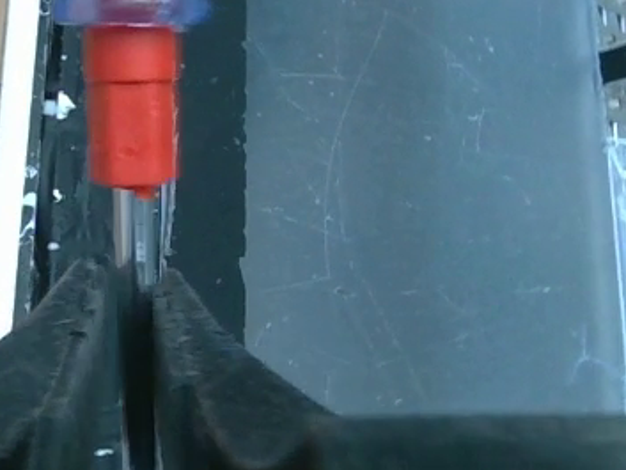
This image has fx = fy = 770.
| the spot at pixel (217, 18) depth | 44.4 cm |
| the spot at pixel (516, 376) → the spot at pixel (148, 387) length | 51.0 cm |
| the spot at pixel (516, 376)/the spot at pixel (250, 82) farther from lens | the spot at pixel (516, 376) |
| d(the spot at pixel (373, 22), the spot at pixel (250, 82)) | 12.4 cm |
